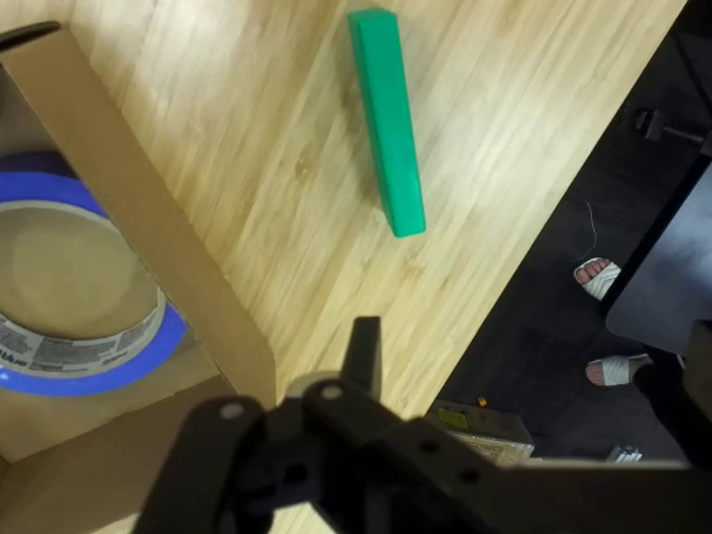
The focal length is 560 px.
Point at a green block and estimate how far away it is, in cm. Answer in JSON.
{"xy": [388, 123], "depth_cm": 22.1}
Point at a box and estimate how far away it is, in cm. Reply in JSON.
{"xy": [137, 197], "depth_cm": 20.5}
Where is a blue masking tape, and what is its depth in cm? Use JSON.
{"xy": [25, 187], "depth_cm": 20.2}
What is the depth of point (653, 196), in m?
1.36
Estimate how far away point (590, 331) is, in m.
1.50
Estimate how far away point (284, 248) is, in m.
0.27
